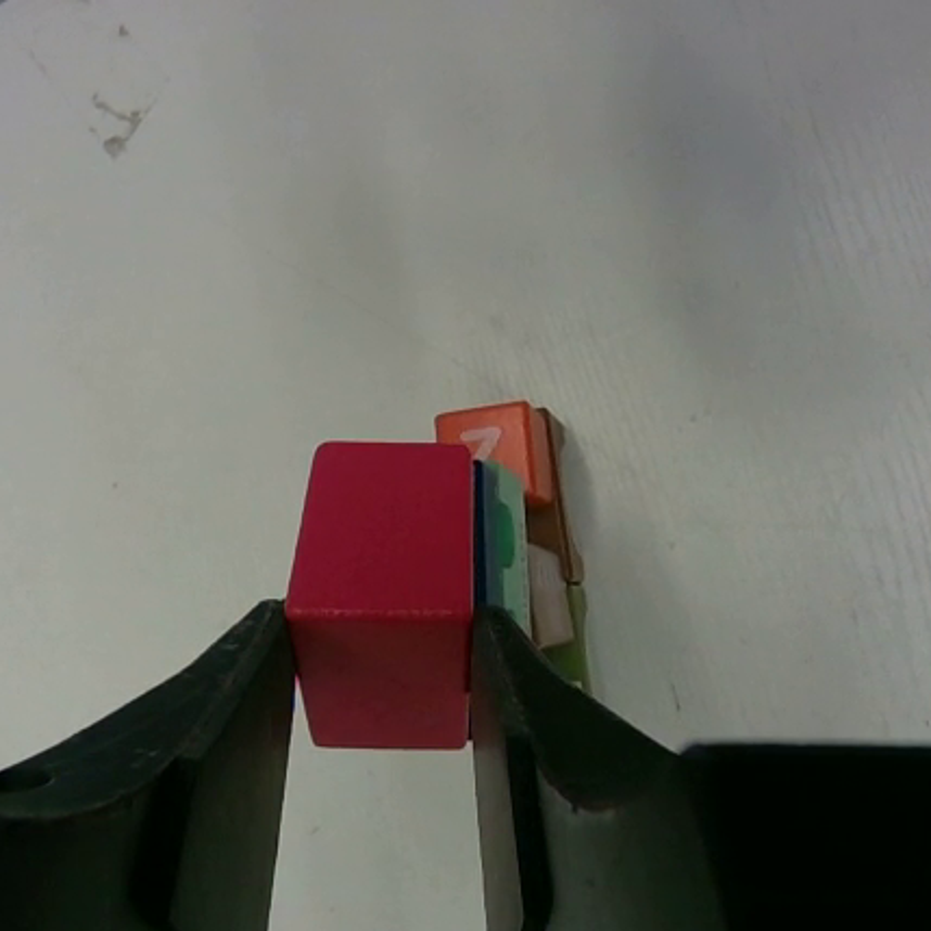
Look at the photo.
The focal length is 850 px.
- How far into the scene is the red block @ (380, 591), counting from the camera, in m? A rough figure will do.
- 0.14 metres
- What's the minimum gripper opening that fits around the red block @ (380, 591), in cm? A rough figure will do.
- 3 centimetres
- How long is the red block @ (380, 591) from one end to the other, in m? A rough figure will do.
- 0.06 metres
